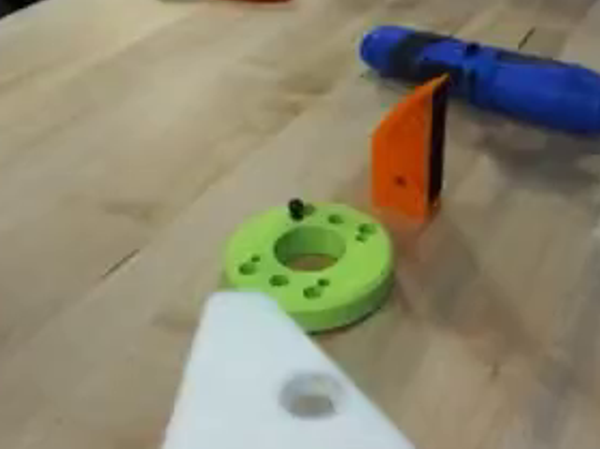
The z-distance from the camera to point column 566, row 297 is 0.404 metres.
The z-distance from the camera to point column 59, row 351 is 0.399 metres.
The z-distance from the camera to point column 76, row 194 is 0.503 metres.
